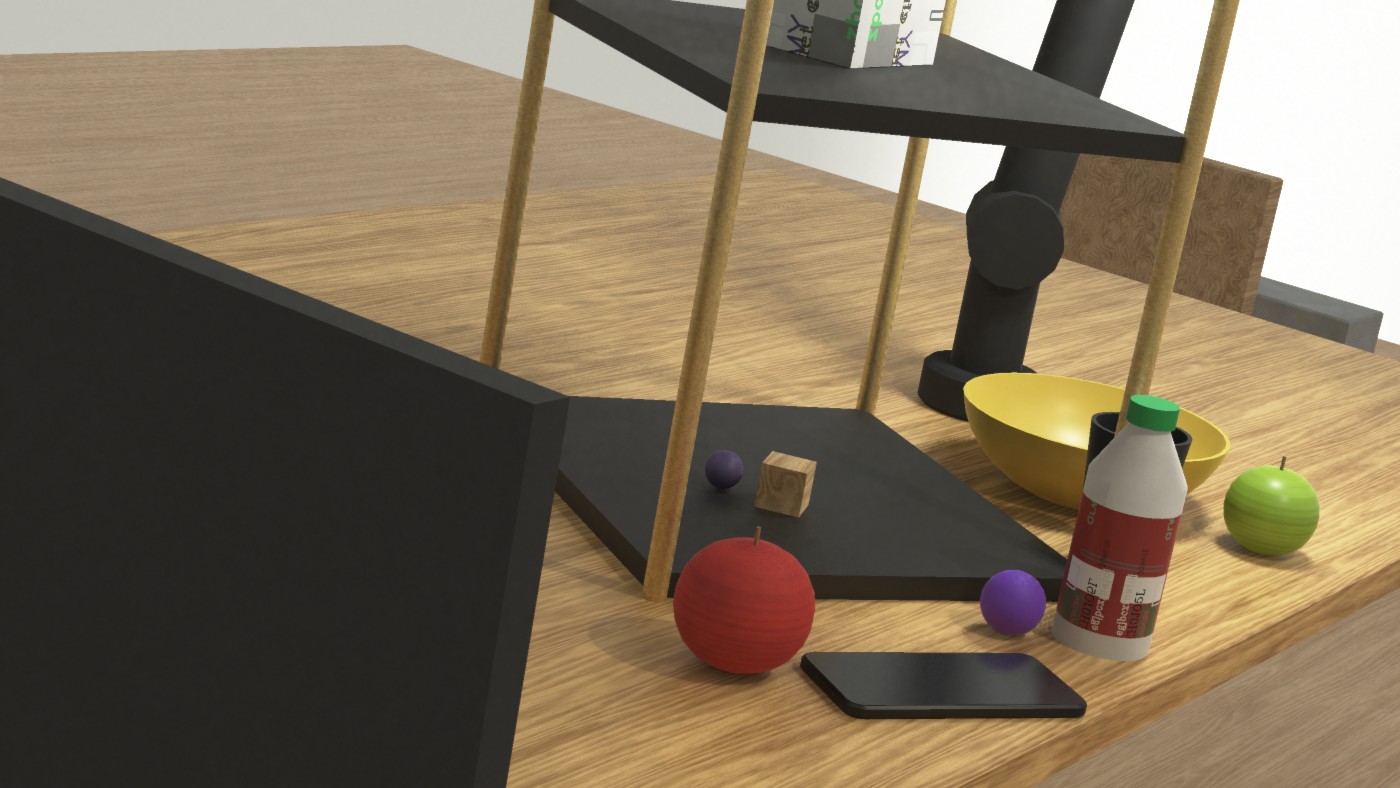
**Question:** Distance of the phone at [941, 685] relative to the bottle at [1124, 538]?
**Answer:** Approx. 0.5 feet

**Question:** Depth of the bottle at [1124, 538] from the viewer?
**Answer:** Approx. 4.9 feet

**Question:** Less than 10 feet from the camera: is that where the phone at [941, 685] is? Write 1 for yes and 0 for no.
**Answer:** 1

**Question:** Between the cube at [785, 484] and the ball at [1013, 602], what's the distance?
**Answer:** Approx. 0.6 feet

**Question:** I'd like to know the distance between point [741, 531] and point [148, 135].
**Answer:** Approx. 15.1 feet

**Question:** Need depth of point [1135, 502] from the camera.
**Answer:** Approx. 4.8 feet

**Question:** Please compute the straight-line distance between point [1184, 700] and point [1275, 628].
**Answer:** Approx. 0.4 feet

